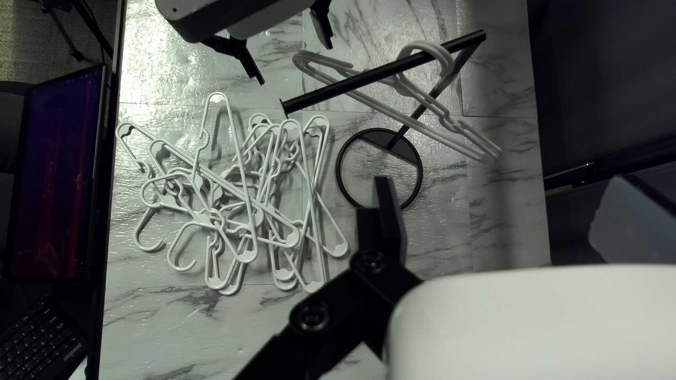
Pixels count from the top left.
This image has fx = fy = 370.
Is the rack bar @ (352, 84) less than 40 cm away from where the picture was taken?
yes
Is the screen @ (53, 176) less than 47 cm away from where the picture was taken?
no
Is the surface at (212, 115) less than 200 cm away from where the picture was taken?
yes
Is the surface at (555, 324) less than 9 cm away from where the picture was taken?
yes
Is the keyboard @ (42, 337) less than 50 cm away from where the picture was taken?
no
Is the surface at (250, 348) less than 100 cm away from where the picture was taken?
yes
